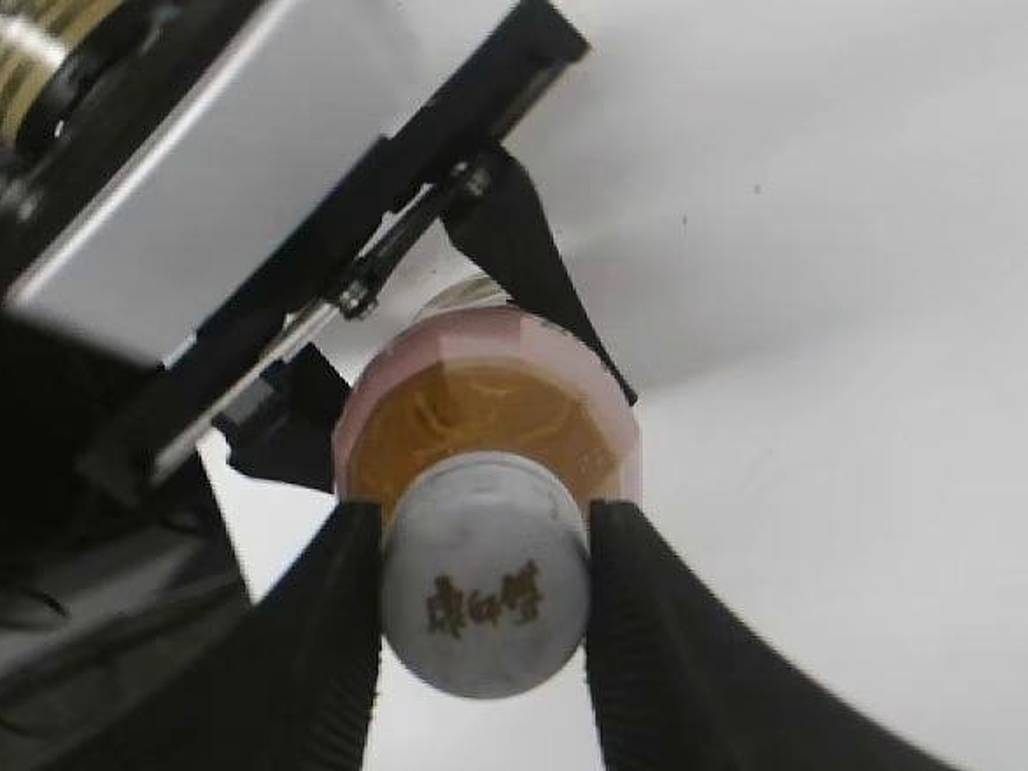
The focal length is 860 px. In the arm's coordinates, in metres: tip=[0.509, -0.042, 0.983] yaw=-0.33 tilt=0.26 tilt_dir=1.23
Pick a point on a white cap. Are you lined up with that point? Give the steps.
White cap: pixel (484, 596)
Going straight down, the gripper lands at: (488, 569)
Gap right in the picture ≈ 0.000 m
Gap up in the picture ≈ 0.001 m
Picture right, in the arm's axes = (cos(yaw), sin(yaw)) = (cos(-0.33), sin(-0.33)) = (0.946, -0.324)
Picture up, in the arm's axes = (-sin(yaw), cos(yaw)) = (0.324, 0.946)
Move = gap right * picture right + gap up * picture up = 0.000 * (0.946, -0.324) + 0.001 * (0.324, 0.946) = (0.000, 0.001) m
Goal = tip + move = (0.509, -0.042) + (0.000, 0.001) = (0.509, -0.041) m
Distance to move = sqrt(0.000^2 + 0.001^2) = 0.001 m
Lined up (within 0.02 m)? 0.001 < 0.02, so yes
